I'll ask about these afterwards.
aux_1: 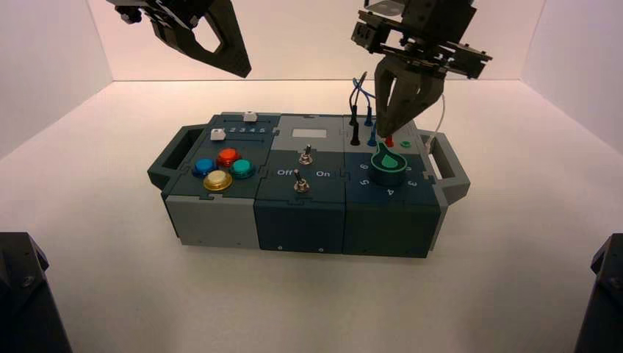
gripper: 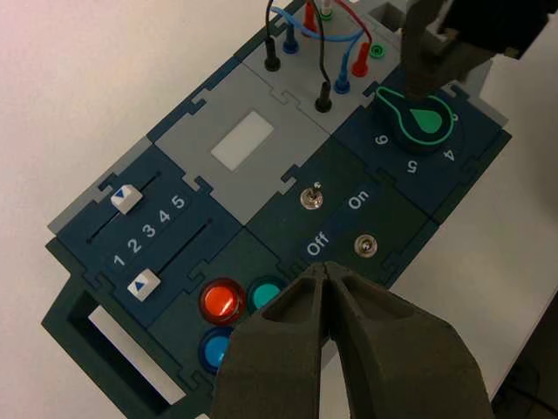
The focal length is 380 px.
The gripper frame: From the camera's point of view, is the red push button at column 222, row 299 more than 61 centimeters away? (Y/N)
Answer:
N.
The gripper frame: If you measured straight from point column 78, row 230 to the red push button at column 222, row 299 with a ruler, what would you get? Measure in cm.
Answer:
12 centimeters.
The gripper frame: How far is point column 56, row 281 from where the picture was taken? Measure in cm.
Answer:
36 centimeters.
